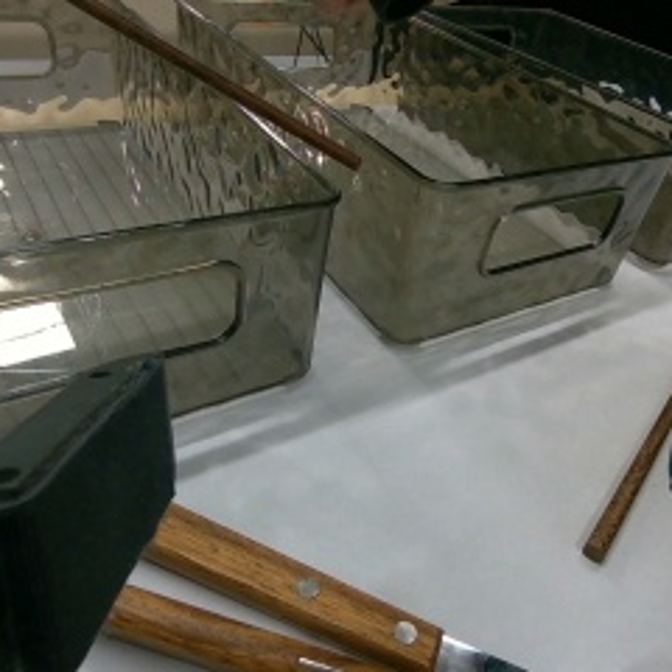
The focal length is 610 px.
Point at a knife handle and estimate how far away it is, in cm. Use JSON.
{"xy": [200, 550], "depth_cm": 16.3}
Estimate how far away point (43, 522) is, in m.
0.061
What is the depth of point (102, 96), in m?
0.372
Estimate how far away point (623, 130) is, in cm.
30.4
